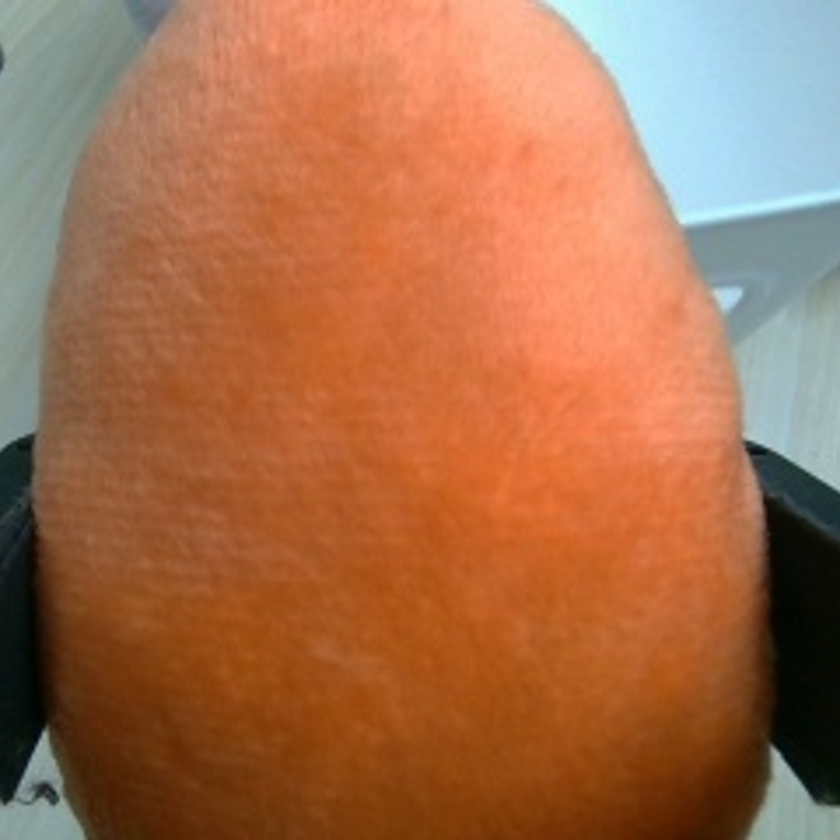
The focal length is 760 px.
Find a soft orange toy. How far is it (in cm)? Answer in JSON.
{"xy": [400, 568], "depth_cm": 6.0}
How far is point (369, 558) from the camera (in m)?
0.060
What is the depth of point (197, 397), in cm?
6.3
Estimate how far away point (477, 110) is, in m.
0.064
